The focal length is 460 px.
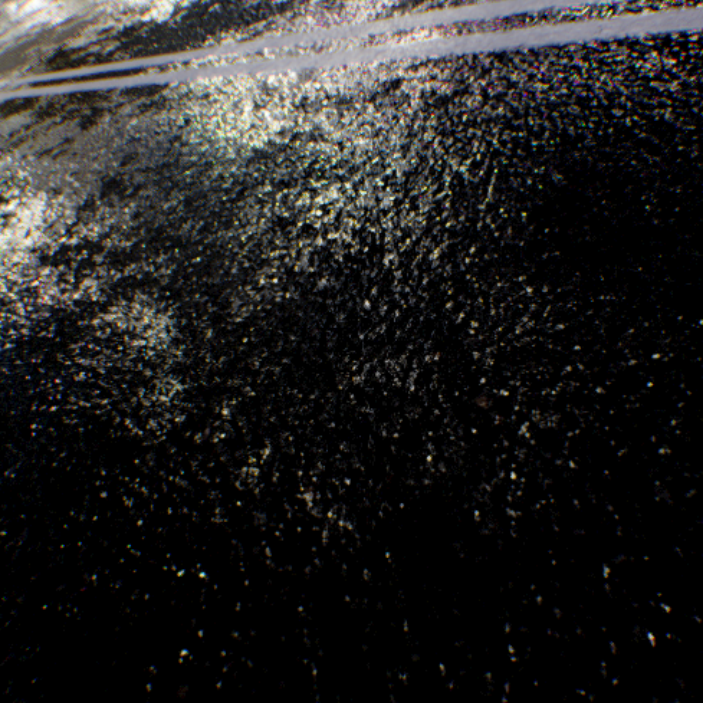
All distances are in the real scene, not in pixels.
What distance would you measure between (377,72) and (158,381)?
144 cm

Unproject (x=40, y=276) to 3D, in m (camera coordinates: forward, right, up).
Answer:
(1.83, -1.15, 0.27)

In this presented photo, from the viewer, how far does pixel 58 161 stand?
2.68m

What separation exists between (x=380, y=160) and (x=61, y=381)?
1.12 metres

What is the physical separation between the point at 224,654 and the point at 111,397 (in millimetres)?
739

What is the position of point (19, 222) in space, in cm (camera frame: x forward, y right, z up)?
(230, -153, 59)

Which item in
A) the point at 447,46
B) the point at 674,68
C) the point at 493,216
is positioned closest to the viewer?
the point at 493,216

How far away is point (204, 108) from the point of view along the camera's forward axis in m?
2.32

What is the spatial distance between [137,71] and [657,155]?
11.3 feet

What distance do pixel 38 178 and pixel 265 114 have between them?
1445mm

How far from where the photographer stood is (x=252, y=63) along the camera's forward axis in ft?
8.12

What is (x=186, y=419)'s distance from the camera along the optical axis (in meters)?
1.06

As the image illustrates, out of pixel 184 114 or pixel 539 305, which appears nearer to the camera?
pixel 539 305

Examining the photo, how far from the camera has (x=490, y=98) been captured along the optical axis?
4.58ft

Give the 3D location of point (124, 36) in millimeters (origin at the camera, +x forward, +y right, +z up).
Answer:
(4290, -1943, 2717)

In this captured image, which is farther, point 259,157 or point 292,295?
point 259,157

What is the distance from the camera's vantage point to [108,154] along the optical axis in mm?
2434

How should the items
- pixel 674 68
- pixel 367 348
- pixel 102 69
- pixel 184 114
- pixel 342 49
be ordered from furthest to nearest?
pixel 102 69
pixel 184 114
pixel 342 49
pixel 674 68
pixel 367 348

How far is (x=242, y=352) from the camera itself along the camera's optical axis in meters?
1.12

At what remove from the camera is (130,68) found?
345 cm

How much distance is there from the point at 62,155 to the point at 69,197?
2.18ft

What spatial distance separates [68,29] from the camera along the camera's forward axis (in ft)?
19.5

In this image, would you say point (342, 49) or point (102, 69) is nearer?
point (342, 49)
